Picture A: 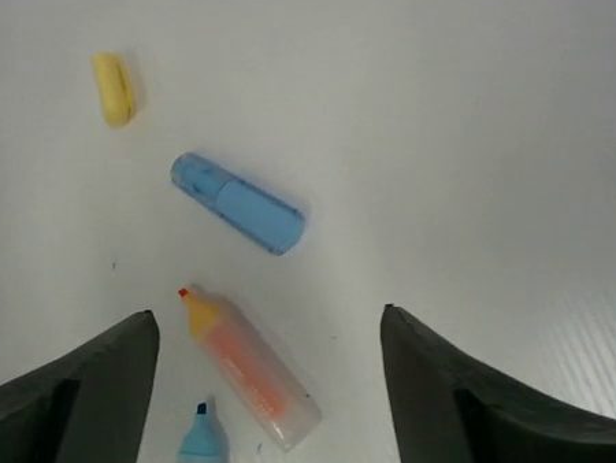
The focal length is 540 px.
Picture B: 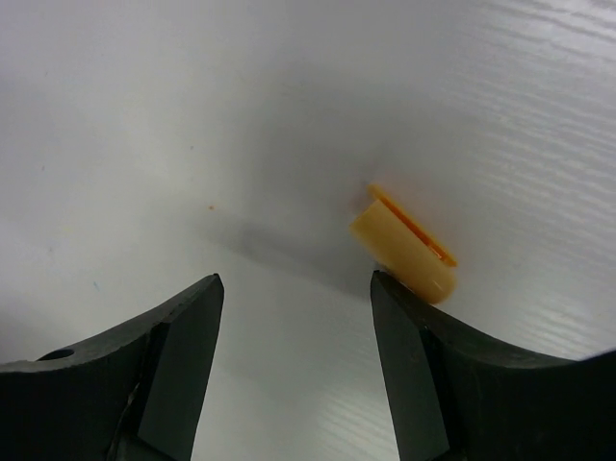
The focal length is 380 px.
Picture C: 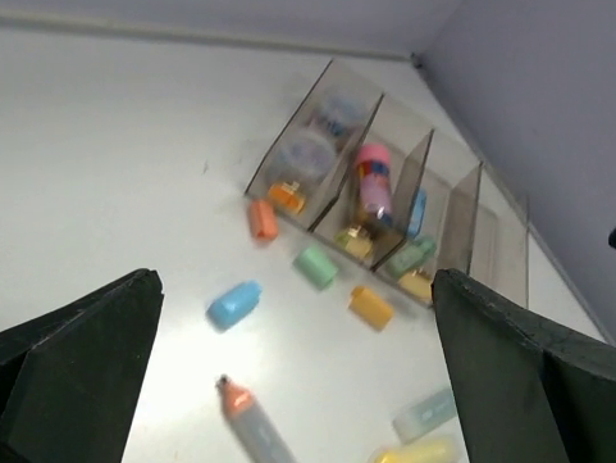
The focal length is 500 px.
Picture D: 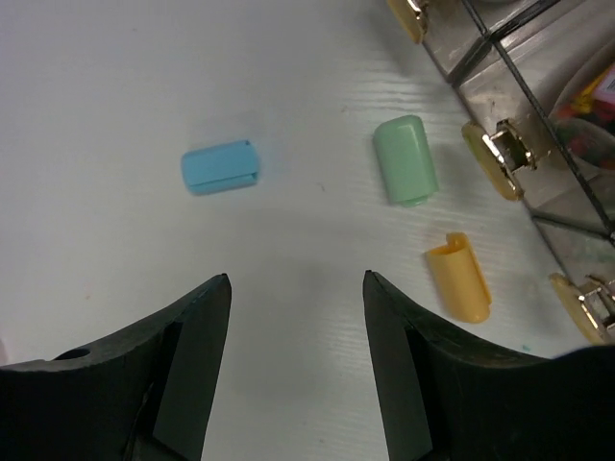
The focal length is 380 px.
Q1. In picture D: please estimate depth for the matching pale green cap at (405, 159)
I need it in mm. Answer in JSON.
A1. {"value_mm": 181}

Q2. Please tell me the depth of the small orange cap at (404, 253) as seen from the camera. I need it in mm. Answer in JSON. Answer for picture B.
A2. {"value_mm": 134}

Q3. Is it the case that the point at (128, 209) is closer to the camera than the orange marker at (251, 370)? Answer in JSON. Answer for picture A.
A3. {"value": false}

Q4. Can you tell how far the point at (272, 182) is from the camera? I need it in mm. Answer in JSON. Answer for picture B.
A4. {"value_mm": 151}

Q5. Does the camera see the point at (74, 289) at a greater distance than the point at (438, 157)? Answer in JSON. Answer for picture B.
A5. {"value": true}

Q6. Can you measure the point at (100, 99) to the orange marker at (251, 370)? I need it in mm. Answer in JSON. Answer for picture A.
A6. {"value_mm": 199}

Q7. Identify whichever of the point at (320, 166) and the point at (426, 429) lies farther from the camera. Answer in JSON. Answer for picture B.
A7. {"value": "point at (320, 166)"}

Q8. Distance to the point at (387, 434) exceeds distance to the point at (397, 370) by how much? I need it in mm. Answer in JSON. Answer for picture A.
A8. {"value_mm": 138}

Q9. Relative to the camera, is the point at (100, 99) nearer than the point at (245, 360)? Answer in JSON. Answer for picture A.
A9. {"value": false}

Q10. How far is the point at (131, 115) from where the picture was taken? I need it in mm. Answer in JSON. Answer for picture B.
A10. {"value_mm": 163}

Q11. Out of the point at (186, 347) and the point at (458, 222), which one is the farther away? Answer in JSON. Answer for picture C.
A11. {"value": "point at (458, 222)"}

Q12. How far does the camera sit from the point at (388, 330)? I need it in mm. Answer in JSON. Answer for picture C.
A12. {"value_mm": 500}

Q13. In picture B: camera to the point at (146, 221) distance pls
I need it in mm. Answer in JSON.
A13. {"value_mm": 181}

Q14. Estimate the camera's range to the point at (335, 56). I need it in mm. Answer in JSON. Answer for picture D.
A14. {"value_mm": 195}

